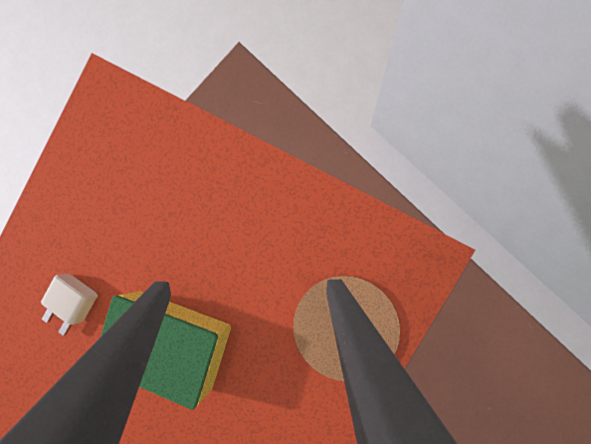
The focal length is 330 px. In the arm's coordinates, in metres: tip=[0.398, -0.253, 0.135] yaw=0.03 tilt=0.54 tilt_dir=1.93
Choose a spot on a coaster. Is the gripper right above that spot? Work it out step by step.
Coaster: at (319, 328)
Going straight down, the gripper lands at: (296, 267)
Gap right in the picture ≈ 0.020 m
Gap up in the picture ≈ -0.050 m
Picture right, in the arm's axes = (cos(yaw), sin(yaw)) = (cos(0.03), sin(0.03)) = (1.000, 0.030)
Picture up, in the arm's axes = (-sin(yaw), cos(yaw)) = (-0.030, 1.000)
Move = gap right × picture right + gap up × picture up = 0.020 × (1.000, 0.030) + (-0.050) × (-0.030, 1.000) = (0.022, -0.049) m
Target = tip + move = (0.398, -0.253) + (0.022, -0.049) = (0.420, -0.302) m
Length of the move = √(0.022² + (-0.049)²) = 0.054 m
Lined up (within 0.02 m)? 0.054 ≥ 0.02, so no
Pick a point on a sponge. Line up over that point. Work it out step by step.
Sponge: at (179, 351)
Going straight down, the gripper lands at: (296, 267)
Gap right in the picture ≈ -0.089 m
Gap up in the picture ≈ -0.063 m
Picture right, in the arm's axes = (cos(yaw), sin(yaw)) = (cos(0.03), sin(0.03)) = (1.000, 0.030)
Picture up, in the arm's axes = (-sin(yaw), cos(yaw)) = (-0.030, 1.000)
Move = gap right × picture right + gap up × picture up = -0.089 × (1.000, 0.030) + (-0.063) × (-0.030, 1.000) = (-0.087, -0.066) m
Target = tip + move = (0.398, -0.253) + (-0.087, -0.066) = (0.311, -0.319) m
Length of the move = √((-0.087)² + (-0.066)²) = 0.109 m
Lined up before moving (within 0.02 m)? 0.109 ≥ 0.02, so no
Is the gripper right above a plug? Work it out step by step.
Plug: at (68, 301)
Going straight down, the gripper lands at: (296, 267)
Gap right in the picture ≈ -0.208 m
Gap up in the picture ≈ -0.029 m
Picture right, in the arm's axes = (cos(yaw), sin(yaw)) = (cos(0.03), sin(0.03)) = (1.000, 0.030)
Picture up, in the arm's axes = (-sin(yaw), cos(yaw)) = (-0.030, 1.000)
Move = gap right × picture right + gap up × picture up = -0.208 × (1.000, 0.030) + (-0.029) × (-0.030, 1.000) = (-0.207, -0.035) m
Target = tip + move = (0.398, -0.253) + (-0.207, -0.035) = (0.191, -0.288) m
Length of the move = √((-0.207)² + (-0.035)²) = 0.210 m
Lined up (within 0.02 m)? 0.210 ≥ 0.02, so no
